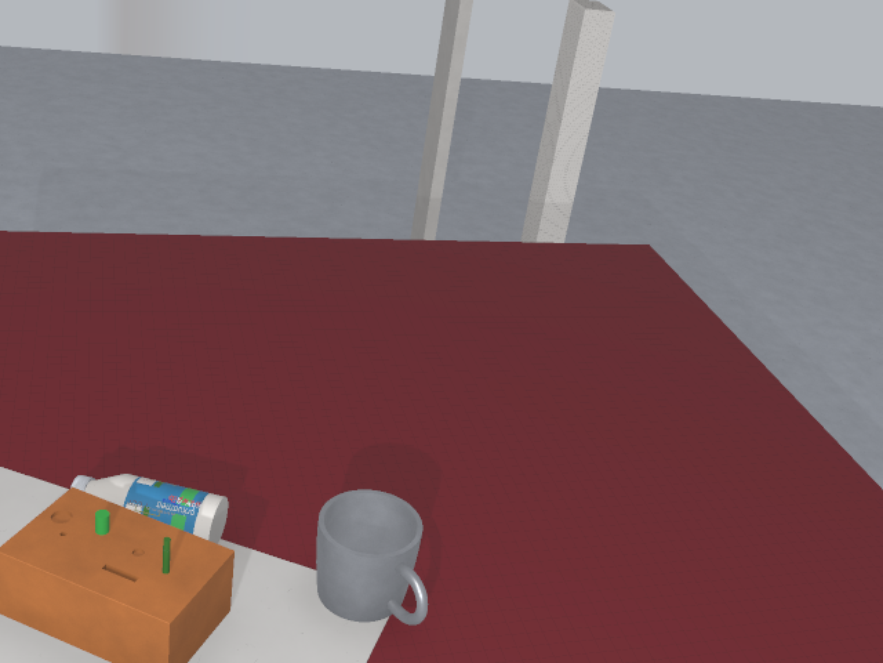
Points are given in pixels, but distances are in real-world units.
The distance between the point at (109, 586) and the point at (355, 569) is 8.0 inches.
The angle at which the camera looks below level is 29°.
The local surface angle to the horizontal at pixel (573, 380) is 0°.
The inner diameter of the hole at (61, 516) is 0.7 inches.
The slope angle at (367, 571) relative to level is 88°.
